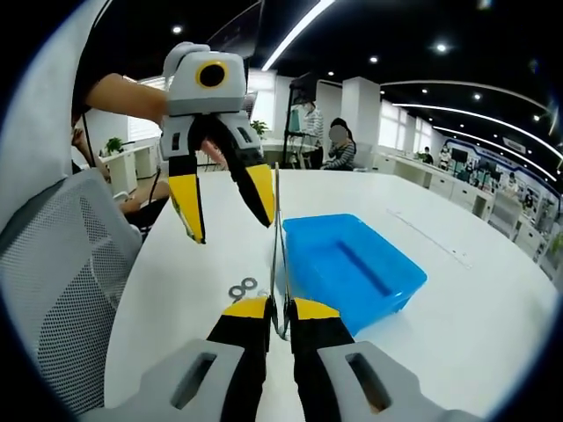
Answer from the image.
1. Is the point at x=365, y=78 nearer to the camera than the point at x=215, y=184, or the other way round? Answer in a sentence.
The point at x=215, y=184 is nearer.
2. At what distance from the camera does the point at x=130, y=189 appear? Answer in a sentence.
It's roughly 7.9 ft from the lens.
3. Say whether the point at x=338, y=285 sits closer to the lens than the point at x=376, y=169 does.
yes
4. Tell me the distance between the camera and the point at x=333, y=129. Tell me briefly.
Around 6.7 ft.
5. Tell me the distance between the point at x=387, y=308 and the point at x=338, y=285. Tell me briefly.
~0.3 ft
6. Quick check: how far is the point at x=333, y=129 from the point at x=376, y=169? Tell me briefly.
Around 5.7 ft.
